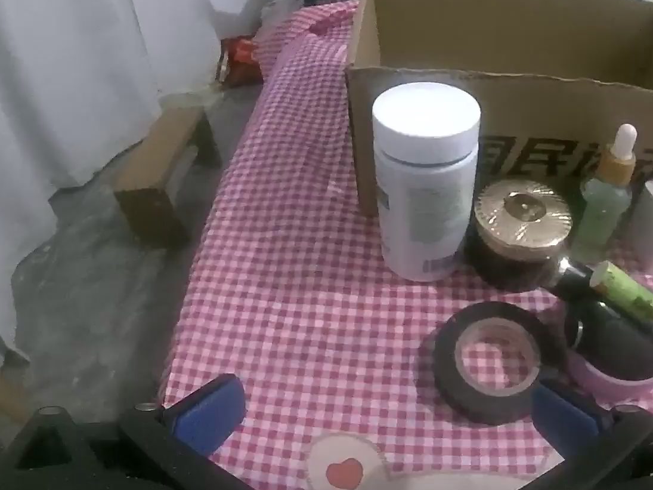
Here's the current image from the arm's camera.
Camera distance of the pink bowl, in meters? Looks like 0.192 m.
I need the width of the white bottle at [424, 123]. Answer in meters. Something like 0.045 m.
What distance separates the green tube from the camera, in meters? Its depth is about 0.186 m.
